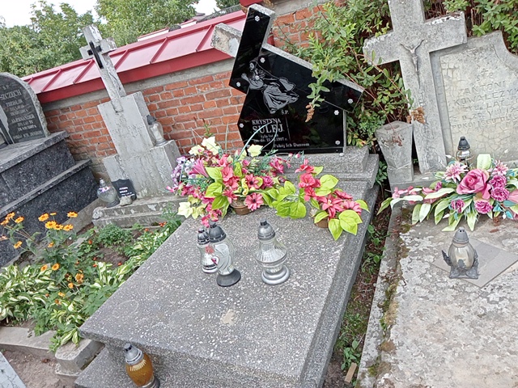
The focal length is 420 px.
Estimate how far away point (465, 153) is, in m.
2.034
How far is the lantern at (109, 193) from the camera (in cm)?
335.4
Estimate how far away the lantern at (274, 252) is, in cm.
164.8
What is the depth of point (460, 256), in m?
1.478
